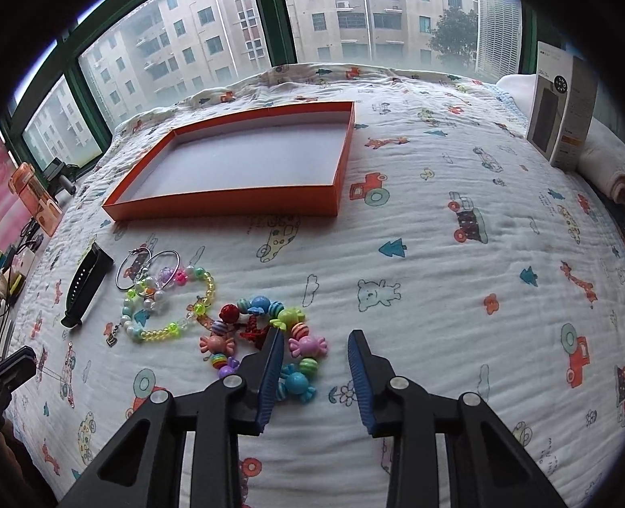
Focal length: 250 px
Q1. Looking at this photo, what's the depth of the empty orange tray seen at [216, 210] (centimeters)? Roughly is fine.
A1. about 20 cm

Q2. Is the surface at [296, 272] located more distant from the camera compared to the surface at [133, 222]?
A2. nope

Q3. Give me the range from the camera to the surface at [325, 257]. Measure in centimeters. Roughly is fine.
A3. about 16 cm

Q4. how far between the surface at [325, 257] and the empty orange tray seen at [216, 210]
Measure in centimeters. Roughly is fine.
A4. about 11 cm

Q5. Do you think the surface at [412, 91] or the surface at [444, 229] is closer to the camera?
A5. the surface at [444, 229]

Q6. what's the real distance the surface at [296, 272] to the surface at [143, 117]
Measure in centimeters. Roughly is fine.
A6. about 65 cm

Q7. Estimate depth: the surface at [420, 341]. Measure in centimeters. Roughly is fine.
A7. about 12 cm

